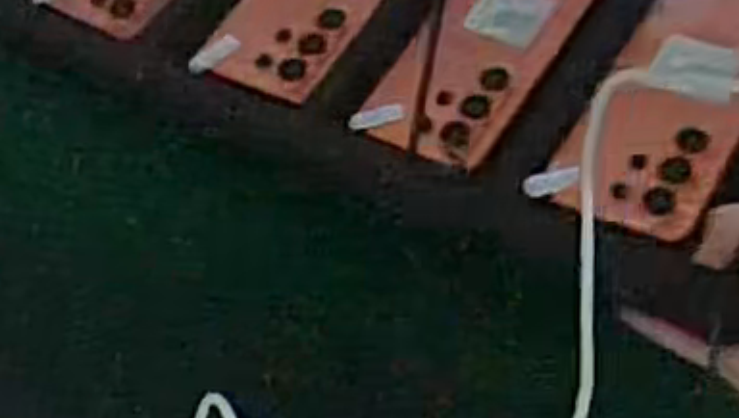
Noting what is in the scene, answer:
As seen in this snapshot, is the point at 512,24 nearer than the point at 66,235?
No

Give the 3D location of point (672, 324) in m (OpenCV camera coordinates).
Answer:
(0.140, 0.053, 0.580)

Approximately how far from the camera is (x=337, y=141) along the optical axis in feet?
2.12

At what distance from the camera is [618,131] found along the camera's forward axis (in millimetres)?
605

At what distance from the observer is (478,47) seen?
663mm

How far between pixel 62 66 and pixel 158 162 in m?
0.09

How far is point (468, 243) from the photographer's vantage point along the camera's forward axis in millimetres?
594

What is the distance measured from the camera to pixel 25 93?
0.65m

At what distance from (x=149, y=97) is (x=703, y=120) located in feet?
0.94

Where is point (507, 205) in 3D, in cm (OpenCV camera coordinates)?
(6.6, -0.2, 60.2)

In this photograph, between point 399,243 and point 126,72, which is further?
point 126,72

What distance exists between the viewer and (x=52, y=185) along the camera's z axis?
61.4cm

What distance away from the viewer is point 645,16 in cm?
65.2

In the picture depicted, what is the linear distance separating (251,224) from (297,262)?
33 millimetres

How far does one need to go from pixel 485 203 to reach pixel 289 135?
113 mm

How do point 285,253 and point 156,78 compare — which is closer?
point 285,253

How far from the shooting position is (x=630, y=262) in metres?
0.59

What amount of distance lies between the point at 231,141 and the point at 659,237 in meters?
0.22

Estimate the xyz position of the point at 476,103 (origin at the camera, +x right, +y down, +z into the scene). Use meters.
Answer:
(0.055, -0.054, 0.643)

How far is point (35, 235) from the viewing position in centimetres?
59.6

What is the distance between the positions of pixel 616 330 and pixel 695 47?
0.499ft
